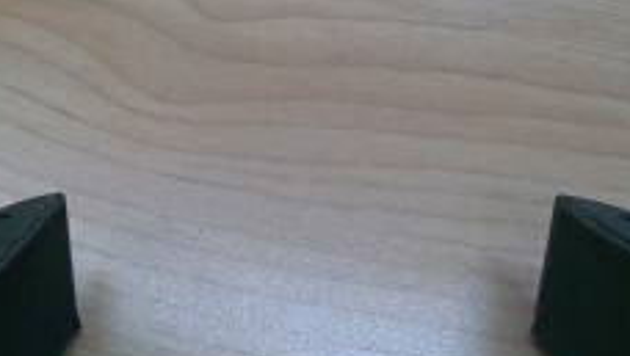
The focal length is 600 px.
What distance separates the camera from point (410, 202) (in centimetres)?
11.7

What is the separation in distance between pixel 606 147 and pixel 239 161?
7.4cm

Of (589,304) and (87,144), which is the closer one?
(589,304)

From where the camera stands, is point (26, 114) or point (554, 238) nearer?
point (554, 238)

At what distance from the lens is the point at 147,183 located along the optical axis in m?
0.11

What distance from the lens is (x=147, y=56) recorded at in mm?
129

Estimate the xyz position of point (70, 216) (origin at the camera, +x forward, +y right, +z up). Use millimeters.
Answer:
(108, -46, -7)

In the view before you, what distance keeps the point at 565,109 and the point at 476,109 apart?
0.02 meters

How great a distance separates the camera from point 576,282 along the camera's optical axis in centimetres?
8.5

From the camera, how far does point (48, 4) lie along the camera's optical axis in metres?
0.14

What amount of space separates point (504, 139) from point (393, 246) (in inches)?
1.36

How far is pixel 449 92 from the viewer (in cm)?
13.1

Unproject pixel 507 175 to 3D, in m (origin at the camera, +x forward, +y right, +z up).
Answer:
(0.122, 0.037, 0.000)

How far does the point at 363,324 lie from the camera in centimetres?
10.4

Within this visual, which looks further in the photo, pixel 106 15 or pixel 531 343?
pixel 106 15

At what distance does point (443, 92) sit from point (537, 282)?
1.72 inches

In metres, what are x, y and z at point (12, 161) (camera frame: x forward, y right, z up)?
(0.113, -0.060, 0.003)

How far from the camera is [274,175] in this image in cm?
11.7

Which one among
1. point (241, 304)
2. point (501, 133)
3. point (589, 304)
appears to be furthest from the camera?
point (501, 133)

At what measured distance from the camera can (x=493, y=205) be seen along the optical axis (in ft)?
0.39

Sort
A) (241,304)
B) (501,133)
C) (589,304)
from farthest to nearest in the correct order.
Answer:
(501,133) → (241,304) → (589,304)

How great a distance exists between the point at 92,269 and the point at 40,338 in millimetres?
30
